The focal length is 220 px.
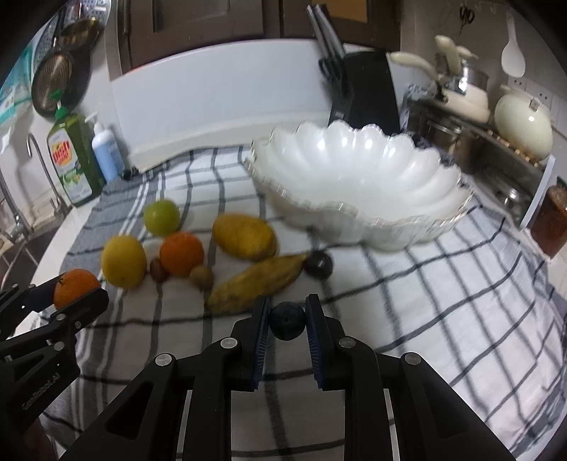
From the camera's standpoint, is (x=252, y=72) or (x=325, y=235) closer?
(x=325, y=235)

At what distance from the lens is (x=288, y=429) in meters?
0.108

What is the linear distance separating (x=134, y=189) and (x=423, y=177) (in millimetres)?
525

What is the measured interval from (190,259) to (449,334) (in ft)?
0.825

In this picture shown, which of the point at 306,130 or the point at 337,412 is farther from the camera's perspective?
the point at 306,130

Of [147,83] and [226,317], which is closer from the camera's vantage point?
[226,317]

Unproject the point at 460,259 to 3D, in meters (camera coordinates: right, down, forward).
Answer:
(0.211, 0.018, 0.204)

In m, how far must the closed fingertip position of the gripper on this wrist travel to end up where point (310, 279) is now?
0.073

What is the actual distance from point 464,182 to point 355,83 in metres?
0.291

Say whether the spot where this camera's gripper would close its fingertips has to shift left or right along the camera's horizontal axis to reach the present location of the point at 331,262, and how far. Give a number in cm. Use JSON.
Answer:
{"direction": "right", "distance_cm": 3.8}

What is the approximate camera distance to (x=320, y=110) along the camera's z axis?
46.7 centimetres

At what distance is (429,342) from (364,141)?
327 mm

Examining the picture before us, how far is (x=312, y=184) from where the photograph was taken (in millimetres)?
304

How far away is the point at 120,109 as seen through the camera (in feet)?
1.074

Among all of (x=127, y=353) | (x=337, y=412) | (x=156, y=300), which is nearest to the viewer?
(x=337, y=412)

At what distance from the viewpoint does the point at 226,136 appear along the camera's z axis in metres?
0.450

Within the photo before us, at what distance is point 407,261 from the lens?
207 millimetres

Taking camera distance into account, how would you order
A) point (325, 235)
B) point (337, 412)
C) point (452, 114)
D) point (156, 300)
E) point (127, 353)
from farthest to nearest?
point (452, 114), point (325, 235), point (156, 300), point (127, 353), point (337, 412)

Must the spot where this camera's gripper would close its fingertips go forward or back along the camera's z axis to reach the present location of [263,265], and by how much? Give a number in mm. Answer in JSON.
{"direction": "forward", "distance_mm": 52}

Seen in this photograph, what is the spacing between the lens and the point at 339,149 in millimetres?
346

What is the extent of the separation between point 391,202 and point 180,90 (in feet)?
1.570

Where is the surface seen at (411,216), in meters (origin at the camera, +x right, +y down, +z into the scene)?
(0.162, -0.035, 0.249)

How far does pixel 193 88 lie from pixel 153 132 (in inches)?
5.59

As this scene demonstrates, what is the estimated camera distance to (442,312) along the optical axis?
0.528 feet

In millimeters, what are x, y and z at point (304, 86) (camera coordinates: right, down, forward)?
(43, -368, 414)

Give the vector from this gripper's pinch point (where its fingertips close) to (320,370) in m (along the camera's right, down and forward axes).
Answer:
(0.011, 0.007, -0.063)

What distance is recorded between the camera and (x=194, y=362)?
6.6 centimetres
